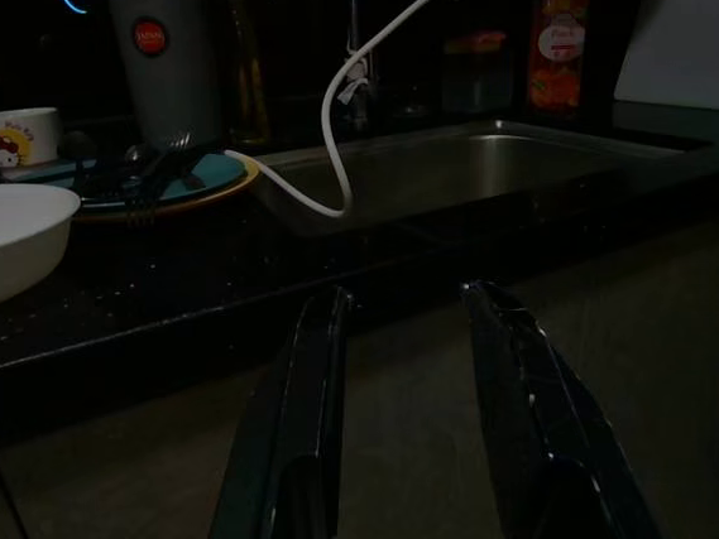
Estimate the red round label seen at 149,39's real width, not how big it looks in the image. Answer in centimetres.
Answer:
Close to 3.9cm.
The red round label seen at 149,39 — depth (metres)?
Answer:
Roughly 0.619m from the viewpoint.
